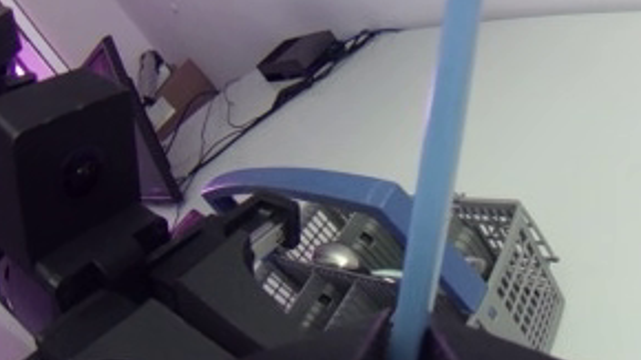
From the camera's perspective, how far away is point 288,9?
4.305 ft

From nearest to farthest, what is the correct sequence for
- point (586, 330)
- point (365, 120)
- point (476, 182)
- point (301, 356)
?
point (301, 356)
point (586, 330)
point (476, 182)
point (365, 120)

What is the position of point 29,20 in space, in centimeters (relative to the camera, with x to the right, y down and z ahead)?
(-161.0, -84.4, 230.4)

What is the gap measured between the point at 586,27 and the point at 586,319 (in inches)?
17.96

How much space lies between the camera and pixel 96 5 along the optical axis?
97.55 inches

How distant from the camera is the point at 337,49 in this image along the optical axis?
1128mm

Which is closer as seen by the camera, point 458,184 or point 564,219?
point 564,219

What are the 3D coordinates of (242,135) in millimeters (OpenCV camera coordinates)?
(-180, -100, 1135)

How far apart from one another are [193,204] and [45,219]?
0.90m

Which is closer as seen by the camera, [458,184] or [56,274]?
[56,274]

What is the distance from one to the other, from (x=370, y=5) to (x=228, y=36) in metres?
0.86

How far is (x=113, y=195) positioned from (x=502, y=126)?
0.50m

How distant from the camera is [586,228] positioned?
0.39 metres

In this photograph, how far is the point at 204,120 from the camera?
4.883 feet

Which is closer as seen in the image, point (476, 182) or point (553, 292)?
point (553, 292)

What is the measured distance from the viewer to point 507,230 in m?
0.31

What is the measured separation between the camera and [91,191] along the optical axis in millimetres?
149

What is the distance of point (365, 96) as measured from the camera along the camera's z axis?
0.88 meters

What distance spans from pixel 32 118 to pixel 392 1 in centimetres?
94.7

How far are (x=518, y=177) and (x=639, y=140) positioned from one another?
5.22 inches

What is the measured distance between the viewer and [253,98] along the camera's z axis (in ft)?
4.31

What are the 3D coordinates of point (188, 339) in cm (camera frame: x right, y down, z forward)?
(-3.6, 4.1, 12.6)

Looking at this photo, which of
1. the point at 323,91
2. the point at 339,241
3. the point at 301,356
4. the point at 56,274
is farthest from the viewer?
the point at 323,91
